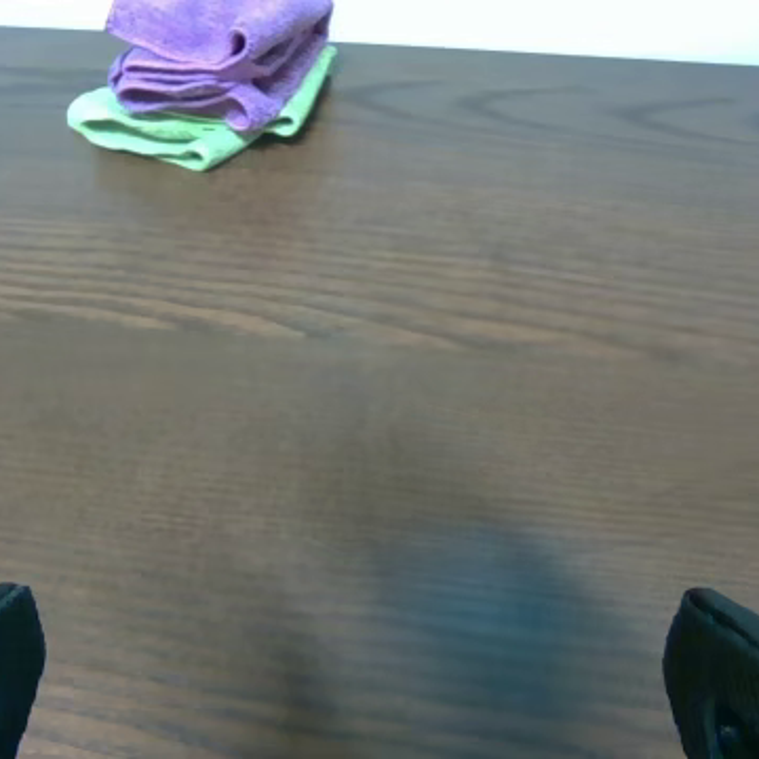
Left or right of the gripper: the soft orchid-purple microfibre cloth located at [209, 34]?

left

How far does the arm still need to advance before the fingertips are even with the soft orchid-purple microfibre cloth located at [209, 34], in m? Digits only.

0.371

